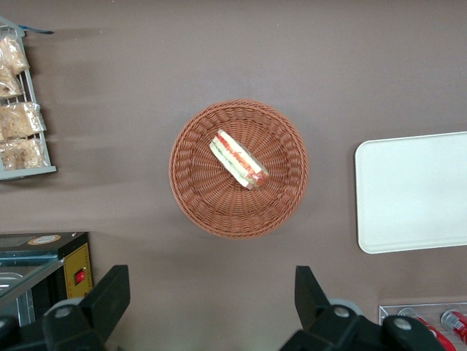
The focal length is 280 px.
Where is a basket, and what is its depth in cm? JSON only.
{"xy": [190, 192], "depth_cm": 63.6}
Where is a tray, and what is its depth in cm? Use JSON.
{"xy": [412, 192], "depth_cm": 65.4}
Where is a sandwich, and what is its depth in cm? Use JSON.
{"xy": [239, 159], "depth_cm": 54.5}
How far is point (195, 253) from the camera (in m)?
0.674
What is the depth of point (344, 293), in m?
0.686
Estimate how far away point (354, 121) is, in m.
0.637
